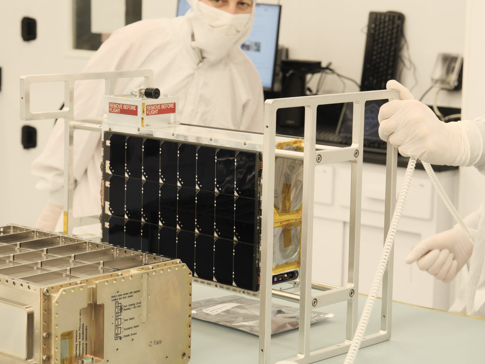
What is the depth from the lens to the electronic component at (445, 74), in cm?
429.7
